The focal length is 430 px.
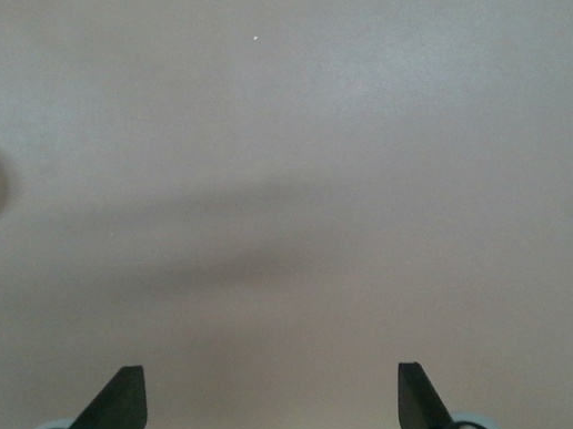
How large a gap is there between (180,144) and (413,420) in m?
0.537

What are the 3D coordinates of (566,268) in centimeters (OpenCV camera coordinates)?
(40.1, 7.8, 59.7)

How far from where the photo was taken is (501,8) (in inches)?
21.04

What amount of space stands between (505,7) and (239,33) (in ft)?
1.129

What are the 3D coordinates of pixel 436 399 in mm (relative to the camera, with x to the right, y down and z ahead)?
(43, 53, 121)

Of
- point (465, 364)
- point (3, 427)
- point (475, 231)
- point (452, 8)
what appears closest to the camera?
point (452, 8)

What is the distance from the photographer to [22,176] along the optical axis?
0.634 meters

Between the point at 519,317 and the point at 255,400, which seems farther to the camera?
the point at 255,400

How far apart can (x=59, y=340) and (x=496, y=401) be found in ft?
2.272

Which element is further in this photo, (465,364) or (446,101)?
(465,364)

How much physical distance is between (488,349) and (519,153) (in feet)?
0.964

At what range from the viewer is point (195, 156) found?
0.607m

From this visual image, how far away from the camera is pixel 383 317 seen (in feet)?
2.085

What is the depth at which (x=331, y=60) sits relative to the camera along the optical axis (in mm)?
563

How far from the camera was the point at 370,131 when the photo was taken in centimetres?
57.9

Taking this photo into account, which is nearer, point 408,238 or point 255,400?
point 408,238

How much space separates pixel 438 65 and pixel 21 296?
701 mm

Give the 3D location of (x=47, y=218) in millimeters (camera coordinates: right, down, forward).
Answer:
(-355, 7, 645)

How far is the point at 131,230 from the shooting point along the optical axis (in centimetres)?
63.8

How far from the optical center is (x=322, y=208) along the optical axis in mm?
608

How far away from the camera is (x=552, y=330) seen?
24.35 inches

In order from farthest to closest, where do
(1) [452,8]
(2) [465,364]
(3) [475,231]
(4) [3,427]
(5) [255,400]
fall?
(4) [3,427]
(5) [255,400]
(2) [465,364]
(3) [475,231]
(1) [452,8]

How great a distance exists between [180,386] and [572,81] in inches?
28.30
